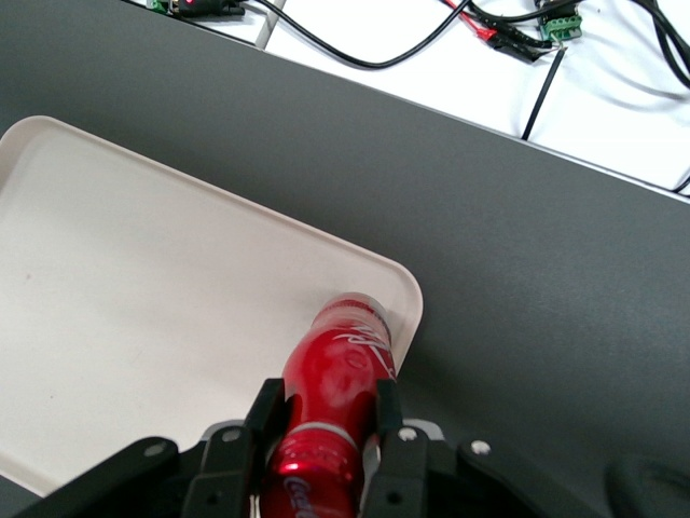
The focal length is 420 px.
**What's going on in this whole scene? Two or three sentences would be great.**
A shallow cream tray with rounded corners lies on a dark grey surface, and a black two-fingered gripper reaches in from the bottom with a red bottle between its fingers. Beyond the grey surface, at the top of the view, is a white area with black cables, a red wire and small green connectors.

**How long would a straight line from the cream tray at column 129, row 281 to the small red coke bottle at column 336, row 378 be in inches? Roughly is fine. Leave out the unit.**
10

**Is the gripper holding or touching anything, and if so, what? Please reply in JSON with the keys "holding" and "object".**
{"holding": true, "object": "red Coca-Cola bottle"}

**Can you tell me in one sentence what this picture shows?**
A black gripper holds a red Coca-Cola bottle over the corner of a cream tray on a dark grey surface, with some wiring in the background.

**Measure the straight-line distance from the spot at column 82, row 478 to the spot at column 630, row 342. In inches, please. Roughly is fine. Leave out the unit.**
13

